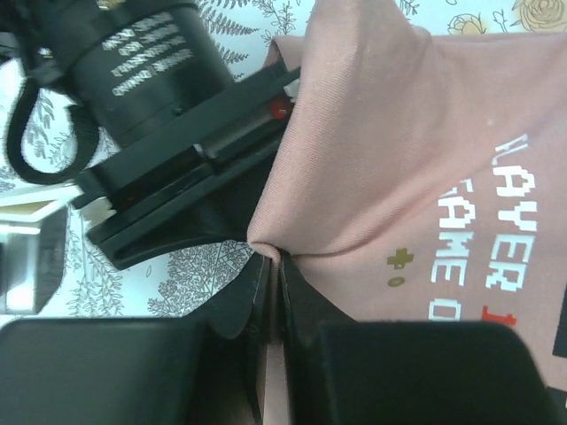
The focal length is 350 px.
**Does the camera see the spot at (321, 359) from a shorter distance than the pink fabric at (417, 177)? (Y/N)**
Y

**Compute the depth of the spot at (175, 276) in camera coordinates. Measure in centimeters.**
Looks like 22.5 centimeters.

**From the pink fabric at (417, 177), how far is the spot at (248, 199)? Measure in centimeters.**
About 9.0 centimeters apart.

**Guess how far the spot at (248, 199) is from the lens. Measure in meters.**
Its depth is about 0.139 meters.

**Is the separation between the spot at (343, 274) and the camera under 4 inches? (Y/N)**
N

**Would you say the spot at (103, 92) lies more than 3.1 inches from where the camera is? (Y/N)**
Y

